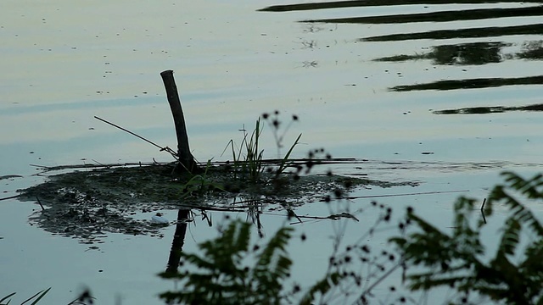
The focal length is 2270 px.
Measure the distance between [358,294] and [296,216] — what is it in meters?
3.11

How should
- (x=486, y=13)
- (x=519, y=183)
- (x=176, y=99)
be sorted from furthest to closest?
(x=486, y=13)
(x=176, y=99)
(x=519, y=183)

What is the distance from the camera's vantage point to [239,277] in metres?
7.64

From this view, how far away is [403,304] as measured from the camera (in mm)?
11164

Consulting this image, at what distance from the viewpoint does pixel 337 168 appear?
18625 mm

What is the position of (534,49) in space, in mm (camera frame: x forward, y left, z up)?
(28984, -3352, 1316)

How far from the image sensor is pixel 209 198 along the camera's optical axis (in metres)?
16.9

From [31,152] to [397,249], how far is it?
12403 mm

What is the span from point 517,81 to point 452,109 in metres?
2.66

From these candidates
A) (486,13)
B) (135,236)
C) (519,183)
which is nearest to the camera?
(519,183)

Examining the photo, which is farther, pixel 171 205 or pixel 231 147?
pixel 231 147

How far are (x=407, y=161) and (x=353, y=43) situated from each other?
36.0 feet

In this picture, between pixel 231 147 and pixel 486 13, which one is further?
pixel 486 13

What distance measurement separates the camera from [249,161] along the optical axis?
1719cm

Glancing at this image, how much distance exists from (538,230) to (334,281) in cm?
123

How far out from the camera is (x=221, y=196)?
55.7 feet

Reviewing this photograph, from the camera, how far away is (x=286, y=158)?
55.5ft

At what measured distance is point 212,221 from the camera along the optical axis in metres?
15.9

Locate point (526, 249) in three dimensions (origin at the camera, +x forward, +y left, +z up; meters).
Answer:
(7.96, -0.89, -0.34)

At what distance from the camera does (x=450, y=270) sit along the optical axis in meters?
7.38

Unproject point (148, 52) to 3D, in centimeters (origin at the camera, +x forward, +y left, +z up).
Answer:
(2875, 155, 127)

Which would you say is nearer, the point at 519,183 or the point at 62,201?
the point at 519,183

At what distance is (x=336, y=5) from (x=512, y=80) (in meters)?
11.9
